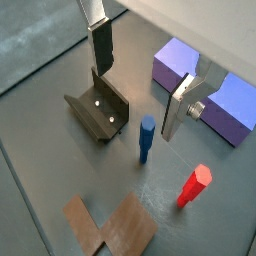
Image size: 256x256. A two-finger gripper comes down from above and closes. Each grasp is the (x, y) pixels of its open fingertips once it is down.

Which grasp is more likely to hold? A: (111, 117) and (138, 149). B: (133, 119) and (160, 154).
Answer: B

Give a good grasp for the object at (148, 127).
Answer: [[133, 132], [159, 139]]

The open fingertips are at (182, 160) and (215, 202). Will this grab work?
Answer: Yes

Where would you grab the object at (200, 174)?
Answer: [[183, 170], [206, 201]]

